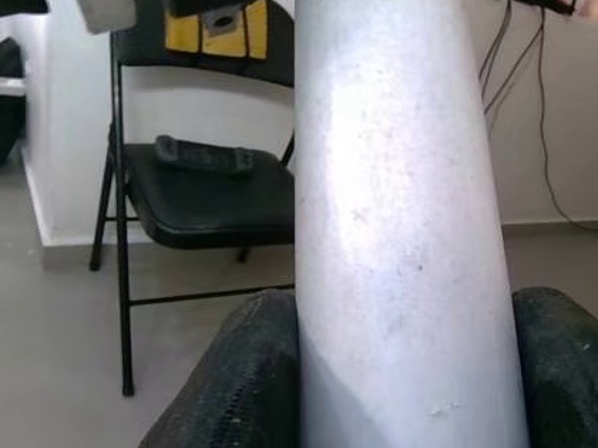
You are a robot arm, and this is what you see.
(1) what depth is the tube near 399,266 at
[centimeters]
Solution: It's about 8.0 centimeters away.
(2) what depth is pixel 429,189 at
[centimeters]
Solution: It's about 8.5 centimeters away.
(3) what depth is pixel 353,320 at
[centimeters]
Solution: It's about 7.9 centimeters away.
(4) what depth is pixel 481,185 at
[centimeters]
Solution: It's about 9.0 centimeters away.
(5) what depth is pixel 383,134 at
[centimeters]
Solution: It's about 9.0 centimeters away.
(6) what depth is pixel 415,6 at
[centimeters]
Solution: It's about 10.0 centimeters away.
